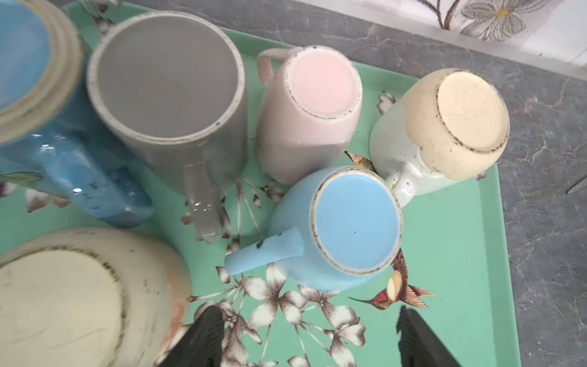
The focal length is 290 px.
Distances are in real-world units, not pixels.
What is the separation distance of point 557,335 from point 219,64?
1.303 ft

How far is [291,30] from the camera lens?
30.8 cm

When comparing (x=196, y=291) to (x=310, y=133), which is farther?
(x=196, y=291)

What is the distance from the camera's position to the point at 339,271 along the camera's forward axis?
153 millimetres

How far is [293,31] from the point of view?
0.307m

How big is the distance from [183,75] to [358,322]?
8.80 inches

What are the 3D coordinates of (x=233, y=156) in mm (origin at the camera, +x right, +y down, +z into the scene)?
(-41, -18, 199)

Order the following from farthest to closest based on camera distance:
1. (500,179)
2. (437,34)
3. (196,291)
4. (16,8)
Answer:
(437,34), (500,179), (196,291), (16,8)

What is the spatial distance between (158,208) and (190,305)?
75 millimetres

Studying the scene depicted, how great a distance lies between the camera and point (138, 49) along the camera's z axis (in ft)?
0.486

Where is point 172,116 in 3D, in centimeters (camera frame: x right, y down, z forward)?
(-6.0, -3.2, 14.4)

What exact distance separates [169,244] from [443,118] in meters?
0.230

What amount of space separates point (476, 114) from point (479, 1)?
9.63 inches

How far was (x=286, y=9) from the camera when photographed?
312mm

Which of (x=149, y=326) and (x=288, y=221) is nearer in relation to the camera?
(x=149, y=326)

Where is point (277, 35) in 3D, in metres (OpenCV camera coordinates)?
(-0.016, -0.153, 0.303)

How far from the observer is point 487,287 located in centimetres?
27.9

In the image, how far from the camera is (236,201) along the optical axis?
9.99 inches

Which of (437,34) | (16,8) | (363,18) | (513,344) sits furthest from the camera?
(437,34)

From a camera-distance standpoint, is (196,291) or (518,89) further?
(518,89)

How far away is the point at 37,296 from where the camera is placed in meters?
0.137

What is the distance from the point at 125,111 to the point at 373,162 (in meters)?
0.216

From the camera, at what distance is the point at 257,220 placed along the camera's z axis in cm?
25.3
